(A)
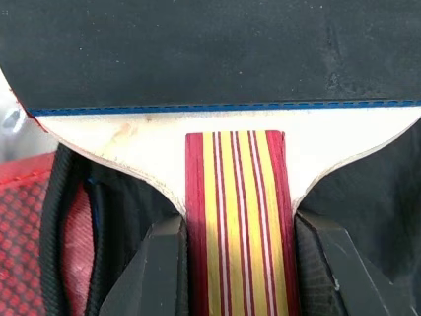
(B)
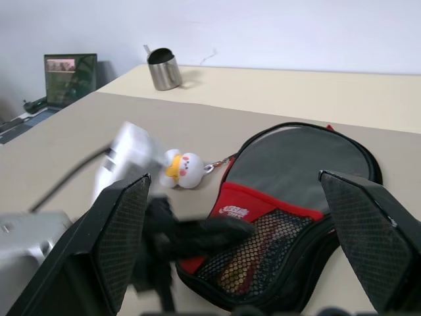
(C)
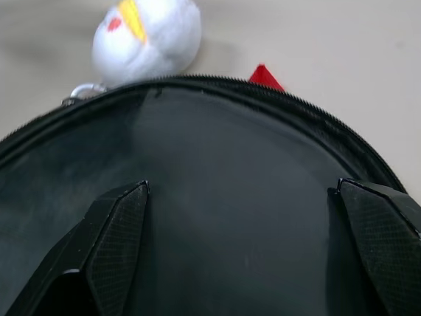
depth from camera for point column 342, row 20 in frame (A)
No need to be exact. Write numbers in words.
Twelve centimetres
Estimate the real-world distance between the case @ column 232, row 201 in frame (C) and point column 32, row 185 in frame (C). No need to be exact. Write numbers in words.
Eight centimetres
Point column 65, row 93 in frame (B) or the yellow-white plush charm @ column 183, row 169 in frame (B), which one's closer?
The yellow-white plush charm @ column 183, row 169 in frame (B)
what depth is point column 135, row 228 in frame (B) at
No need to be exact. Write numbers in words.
Nine centimetres
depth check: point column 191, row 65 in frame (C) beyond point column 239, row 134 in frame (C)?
Yes
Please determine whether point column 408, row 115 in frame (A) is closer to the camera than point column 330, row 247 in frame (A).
No
